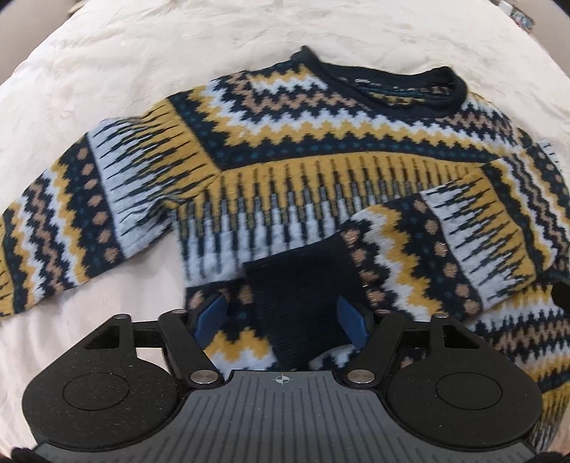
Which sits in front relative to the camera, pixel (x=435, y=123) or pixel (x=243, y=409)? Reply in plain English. The closer one is pixel (x=243, y=409).
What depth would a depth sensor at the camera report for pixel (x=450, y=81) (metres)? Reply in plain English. Around 0.221 m.
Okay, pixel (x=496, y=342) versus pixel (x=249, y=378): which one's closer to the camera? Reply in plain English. Closer: pixel (x=249, y=378)
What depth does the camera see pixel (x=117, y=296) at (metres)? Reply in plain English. About 0.157 m from the camera.
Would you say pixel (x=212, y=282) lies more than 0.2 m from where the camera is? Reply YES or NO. NO
